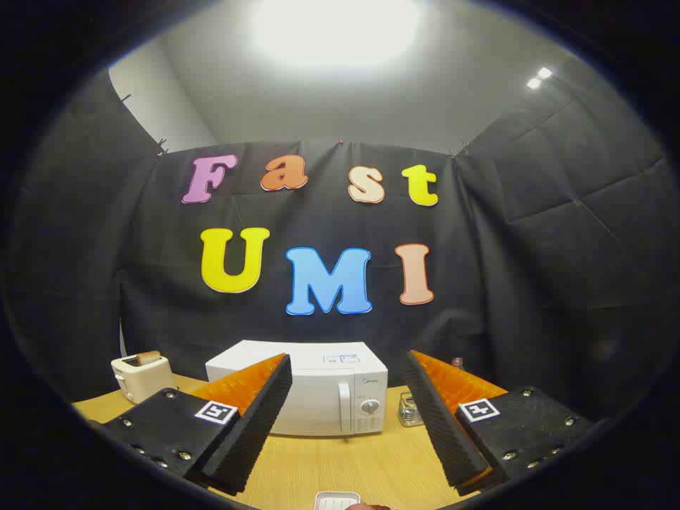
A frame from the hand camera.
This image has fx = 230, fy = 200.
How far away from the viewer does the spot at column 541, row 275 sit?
53.7cm
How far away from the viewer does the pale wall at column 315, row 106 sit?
182.4cm
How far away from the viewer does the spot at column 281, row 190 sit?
100.2cm
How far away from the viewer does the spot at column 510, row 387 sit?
50.9cm
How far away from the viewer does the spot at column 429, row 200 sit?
106.1cm
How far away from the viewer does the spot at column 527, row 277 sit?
60.6cm
